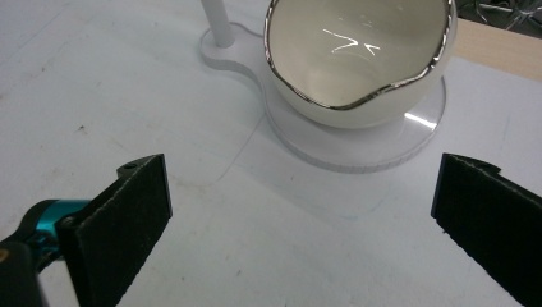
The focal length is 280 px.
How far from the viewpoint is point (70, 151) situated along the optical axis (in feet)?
0.917

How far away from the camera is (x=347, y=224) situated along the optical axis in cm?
22.4

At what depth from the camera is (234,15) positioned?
32.8 centimetres

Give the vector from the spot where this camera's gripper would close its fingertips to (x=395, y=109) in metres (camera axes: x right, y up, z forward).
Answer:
(0.076, 0.036, 0.076)

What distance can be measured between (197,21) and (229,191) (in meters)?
0.221

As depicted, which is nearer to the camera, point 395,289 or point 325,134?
point 395,289

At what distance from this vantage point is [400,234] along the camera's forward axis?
0.216 meters

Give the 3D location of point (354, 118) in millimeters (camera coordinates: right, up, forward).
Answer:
(58, 24, 193)

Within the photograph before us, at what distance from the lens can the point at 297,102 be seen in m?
0.208

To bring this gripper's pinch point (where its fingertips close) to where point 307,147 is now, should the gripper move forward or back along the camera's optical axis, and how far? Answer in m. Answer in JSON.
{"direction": "forward", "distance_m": 0.129}

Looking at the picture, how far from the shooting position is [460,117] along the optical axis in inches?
9.96

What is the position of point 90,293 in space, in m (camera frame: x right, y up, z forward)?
(-0.038, -0.029, 0.058)

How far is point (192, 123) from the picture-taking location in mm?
279

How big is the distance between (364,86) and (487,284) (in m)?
0.178

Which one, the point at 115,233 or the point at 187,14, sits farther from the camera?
the point at 187,14

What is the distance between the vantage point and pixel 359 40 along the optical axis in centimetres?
25.5

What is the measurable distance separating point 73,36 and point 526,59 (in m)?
0.521

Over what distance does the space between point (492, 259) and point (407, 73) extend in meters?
0.185

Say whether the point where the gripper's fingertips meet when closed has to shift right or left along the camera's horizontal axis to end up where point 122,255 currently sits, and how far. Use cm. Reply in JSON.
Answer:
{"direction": "left", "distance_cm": 4.5}

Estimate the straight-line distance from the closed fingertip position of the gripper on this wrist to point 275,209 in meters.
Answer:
0.129

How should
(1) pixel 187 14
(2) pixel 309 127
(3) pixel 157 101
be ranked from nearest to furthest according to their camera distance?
1. (2) pixel 309 127
2. (3) pixel 157 101
3. (1) pixel 187 14

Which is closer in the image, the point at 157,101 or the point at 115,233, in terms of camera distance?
the point at 115,233

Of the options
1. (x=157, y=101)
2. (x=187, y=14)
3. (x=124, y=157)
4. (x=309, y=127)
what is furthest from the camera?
(x=187, y=14)

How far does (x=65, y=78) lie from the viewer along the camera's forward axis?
0.323 metres

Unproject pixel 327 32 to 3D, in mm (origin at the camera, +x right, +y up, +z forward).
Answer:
(53, 112, 257)

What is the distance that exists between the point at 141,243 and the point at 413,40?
0.767 ft

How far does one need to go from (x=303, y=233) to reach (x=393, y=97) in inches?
4.81
